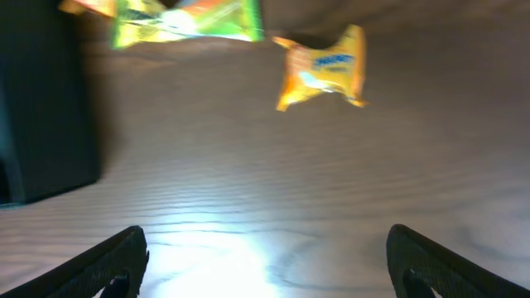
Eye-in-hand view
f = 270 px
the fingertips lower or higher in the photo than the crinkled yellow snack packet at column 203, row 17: lower
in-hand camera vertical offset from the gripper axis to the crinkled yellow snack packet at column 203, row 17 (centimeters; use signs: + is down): -7.7
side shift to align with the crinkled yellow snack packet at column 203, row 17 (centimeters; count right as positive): -4.9
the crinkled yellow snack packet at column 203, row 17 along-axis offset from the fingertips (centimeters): 16.6
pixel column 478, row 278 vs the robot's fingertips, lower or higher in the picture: lower
